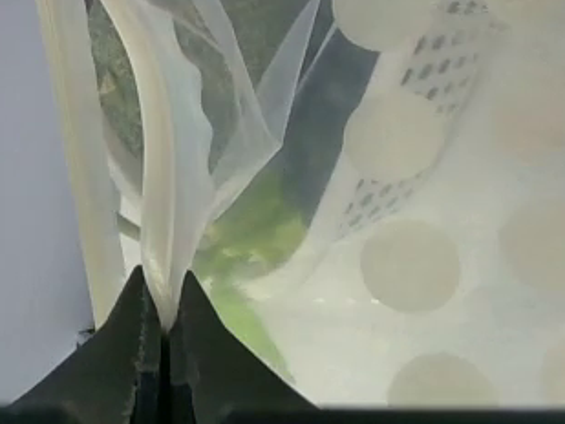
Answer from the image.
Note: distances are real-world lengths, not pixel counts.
Now find how far the spot at column 445, row 245 is from the spot at column 560, row 211. Tell me briefly. Answer: Just about 4.3 centimetres.
I'm trying to figure out if the spot at column 501, row 291 or the spot at column 17, row 273 is closer to the camera. Which? Answer in a sentence. Answer: The closer one is the spot at column 501, row 291.
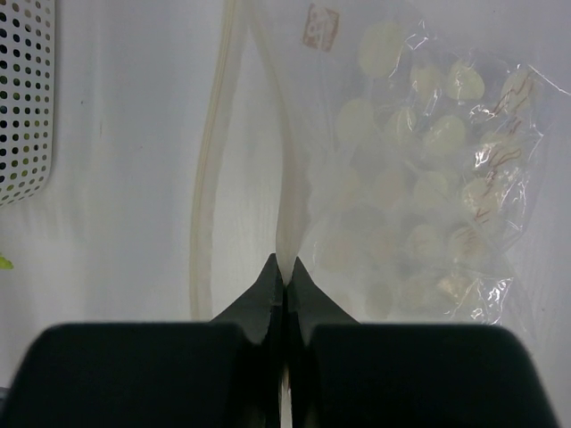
Now find how far the spot at column 365, row 70 is from the spot at column 377, row 111. Tell me briefly. Answer: Just about 3.5 centimetres.
